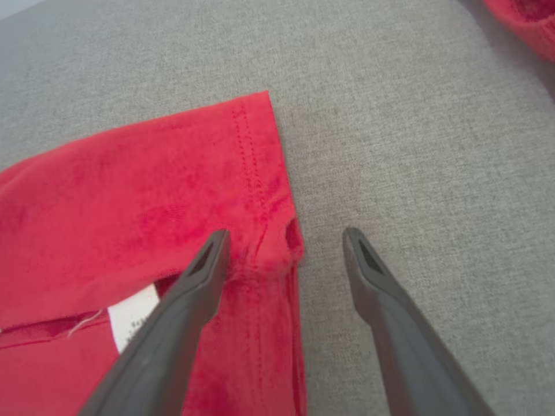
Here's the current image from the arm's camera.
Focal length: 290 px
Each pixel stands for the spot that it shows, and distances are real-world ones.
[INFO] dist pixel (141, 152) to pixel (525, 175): 172 mm
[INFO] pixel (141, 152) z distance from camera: 143 mm
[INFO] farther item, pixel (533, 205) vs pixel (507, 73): pixel (507, 73)
